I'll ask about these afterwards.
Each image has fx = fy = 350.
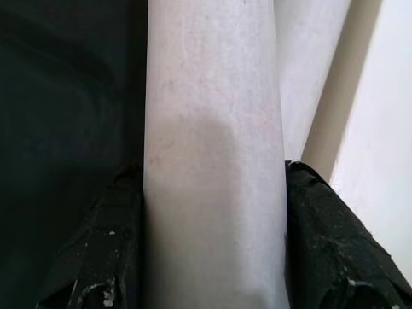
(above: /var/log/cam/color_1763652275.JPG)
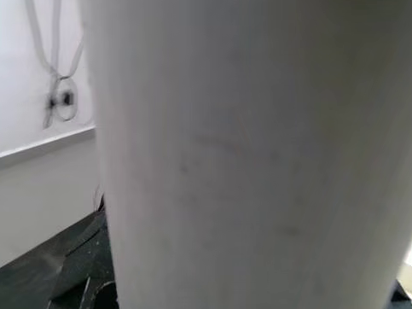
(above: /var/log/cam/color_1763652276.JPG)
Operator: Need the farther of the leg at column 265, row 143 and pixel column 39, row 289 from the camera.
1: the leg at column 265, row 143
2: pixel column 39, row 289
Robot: 2
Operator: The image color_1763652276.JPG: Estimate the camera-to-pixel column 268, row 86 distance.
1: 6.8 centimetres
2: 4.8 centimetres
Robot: 2
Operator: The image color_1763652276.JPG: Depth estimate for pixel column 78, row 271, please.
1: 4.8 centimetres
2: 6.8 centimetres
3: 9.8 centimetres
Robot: 2
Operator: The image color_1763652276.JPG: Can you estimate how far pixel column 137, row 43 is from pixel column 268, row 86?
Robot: 1.9 centimetres.
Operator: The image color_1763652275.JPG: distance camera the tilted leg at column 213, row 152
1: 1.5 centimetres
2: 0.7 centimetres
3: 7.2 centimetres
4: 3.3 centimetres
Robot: 3
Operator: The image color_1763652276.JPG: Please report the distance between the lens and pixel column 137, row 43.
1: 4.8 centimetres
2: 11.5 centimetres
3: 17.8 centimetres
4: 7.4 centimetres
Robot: 1
